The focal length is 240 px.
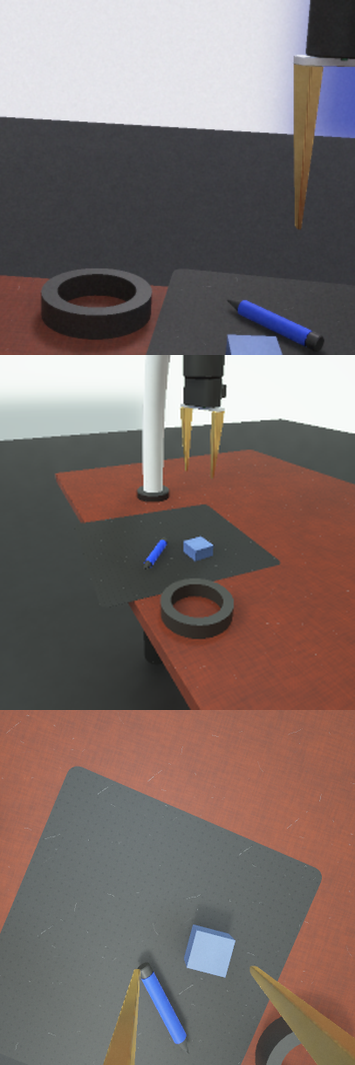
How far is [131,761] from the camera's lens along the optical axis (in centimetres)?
24.9

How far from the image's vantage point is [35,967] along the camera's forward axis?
0.266 metres

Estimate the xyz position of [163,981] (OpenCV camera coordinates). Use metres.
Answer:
(-0.018, 0.106, 0.284)

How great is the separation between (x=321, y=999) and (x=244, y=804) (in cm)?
24.2

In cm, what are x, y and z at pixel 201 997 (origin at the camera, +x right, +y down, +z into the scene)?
(2.6, 12.4, 29.1)

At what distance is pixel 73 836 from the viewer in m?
0.252

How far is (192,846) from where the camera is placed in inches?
10.56

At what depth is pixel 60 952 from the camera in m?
0.267

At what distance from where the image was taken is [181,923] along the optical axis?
27.8 cm

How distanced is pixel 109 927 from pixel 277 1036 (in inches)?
8.53

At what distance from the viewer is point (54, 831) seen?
249mm

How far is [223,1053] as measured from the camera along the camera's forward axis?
30.2 cm

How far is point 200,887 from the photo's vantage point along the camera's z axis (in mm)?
275

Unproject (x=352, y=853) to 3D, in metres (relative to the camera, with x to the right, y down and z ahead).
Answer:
(0.198, -0.041, 0.290)
